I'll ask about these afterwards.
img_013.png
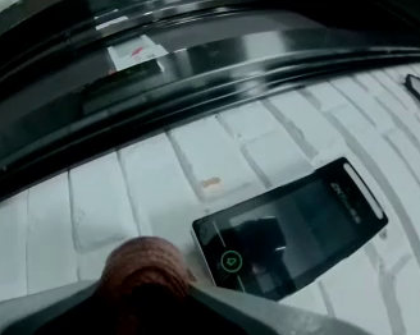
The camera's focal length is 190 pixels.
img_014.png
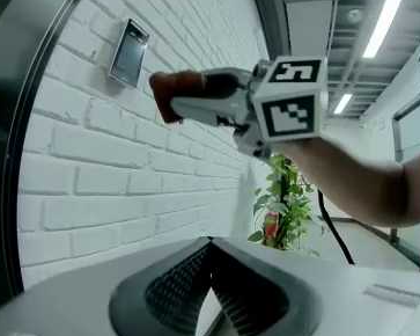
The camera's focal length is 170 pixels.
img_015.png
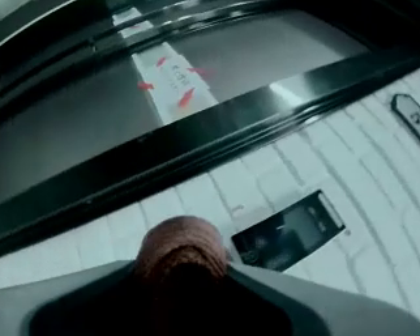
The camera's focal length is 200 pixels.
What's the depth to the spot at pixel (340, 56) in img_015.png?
30.9 inches
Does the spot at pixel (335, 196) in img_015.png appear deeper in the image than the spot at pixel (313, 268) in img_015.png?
yes
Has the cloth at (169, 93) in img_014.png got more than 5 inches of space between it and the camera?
yes
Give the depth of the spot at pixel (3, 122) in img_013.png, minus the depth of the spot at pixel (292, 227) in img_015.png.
10.6 inches
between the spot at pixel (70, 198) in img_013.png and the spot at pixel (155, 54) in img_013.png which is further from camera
the spot at pixel (155, 54) in img_013.png
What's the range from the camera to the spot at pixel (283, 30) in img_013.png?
11.4 inches
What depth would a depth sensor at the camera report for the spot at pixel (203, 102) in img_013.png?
8.7 inches
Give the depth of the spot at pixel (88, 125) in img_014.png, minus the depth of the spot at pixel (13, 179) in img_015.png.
-11.3 inches
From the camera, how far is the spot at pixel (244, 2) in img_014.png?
46.5 inches
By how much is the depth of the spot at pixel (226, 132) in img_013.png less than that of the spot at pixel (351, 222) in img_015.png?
2.5 inches
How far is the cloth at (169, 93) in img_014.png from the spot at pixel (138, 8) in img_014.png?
13.9 inches
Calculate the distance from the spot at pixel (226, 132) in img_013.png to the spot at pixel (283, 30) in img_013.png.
8.7 inches
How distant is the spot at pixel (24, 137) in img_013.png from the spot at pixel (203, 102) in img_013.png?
8.7 inches
